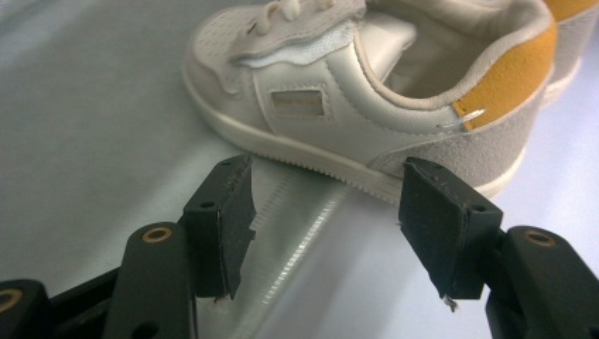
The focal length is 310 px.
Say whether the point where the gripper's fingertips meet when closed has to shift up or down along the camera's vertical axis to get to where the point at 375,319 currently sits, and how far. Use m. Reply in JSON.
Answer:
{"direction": "down", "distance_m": 0.054}

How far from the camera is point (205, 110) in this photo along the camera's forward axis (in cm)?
15.8

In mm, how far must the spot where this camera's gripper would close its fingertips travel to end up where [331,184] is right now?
36

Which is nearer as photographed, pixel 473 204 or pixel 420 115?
pixel 473 204

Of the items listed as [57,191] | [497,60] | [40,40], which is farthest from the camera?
[40,40]

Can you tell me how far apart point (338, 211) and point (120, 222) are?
0.336 feet

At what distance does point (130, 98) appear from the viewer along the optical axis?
0.18m

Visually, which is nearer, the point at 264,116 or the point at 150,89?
the point at 264,116

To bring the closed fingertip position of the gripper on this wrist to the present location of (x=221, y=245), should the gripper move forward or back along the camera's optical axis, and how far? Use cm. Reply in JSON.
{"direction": "back", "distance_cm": 4.1}

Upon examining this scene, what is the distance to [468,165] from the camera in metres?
0.10

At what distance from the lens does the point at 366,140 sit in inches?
4.77

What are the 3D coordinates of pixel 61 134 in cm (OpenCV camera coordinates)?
(-13.0, -1.9, 16.6)

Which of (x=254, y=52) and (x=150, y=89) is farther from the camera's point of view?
(x=150, y=89)

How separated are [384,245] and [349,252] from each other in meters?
0.02

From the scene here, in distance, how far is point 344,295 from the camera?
0.422 ft

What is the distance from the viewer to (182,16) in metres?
0.21

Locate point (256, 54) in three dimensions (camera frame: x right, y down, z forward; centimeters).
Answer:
(-1.7, -4.6, 12.3)

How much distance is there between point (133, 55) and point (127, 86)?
0.03m

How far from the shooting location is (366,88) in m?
0.11

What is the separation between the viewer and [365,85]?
109mm

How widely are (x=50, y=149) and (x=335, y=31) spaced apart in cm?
16.0

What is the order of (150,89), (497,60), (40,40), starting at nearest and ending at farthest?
(497,60)
(150,89)
(40,40)

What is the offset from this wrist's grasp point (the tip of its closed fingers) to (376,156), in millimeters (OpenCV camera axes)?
(20, -13, 3)

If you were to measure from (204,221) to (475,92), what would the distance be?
0.307ft

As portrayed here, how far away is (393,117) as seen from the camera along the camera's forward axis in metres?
0.11

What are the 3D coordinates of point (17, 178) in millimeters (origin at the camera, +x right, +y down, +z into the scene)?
(-143, 5, 155)

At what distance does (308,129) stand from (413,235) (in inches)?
2.47
